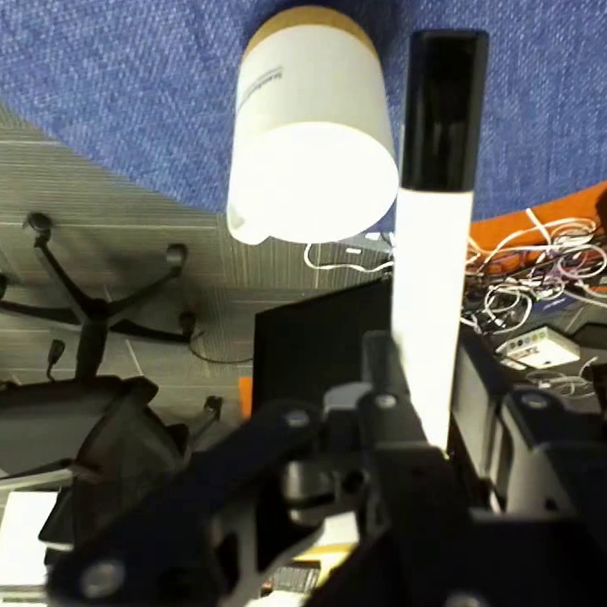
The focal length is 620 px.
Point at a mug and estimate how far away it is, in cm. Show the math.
Pixel: (314, 169)
Edge pixels: (235, 125), (389, 125)
Size in pixels = 389 - 235 = 154 px
Real size ≈ 7.8 cm
Distance = focal length · real size / size in pixels = 620 · 7.8 / 154 = 31.4 cm
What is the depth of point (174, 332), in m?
2.07
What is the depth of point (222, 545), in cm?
9.6
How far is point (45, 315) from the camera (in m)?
1.79
